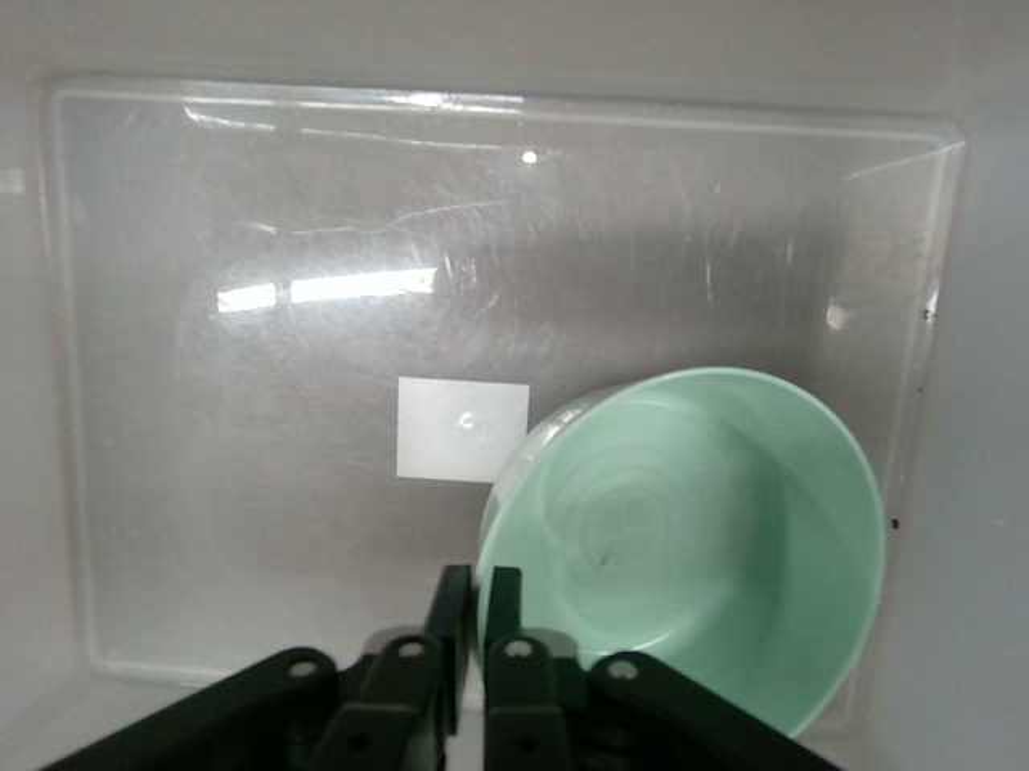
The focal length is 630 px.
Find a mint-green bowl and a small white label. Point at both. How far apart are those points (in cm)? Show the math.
Mint-green bowl: pixel (687, 518), depth ≈ 21.2 cm
Small white label: pixel (459, 426), depth ≈ 21.6 cm
Gap across the image ≈ 8.4 cm
Depth gap = 21.6 - 21.2 = 0.4 cm
Straight-line distance = sqrt(gap across the image^2 + depth gap^2) = sqrt(8.4^2 + 0.4^2) = 8.4 cm
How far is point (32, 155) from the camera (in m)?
0.202
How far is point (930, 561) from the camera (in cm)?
20.5
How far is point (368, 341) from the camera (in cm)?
21.2
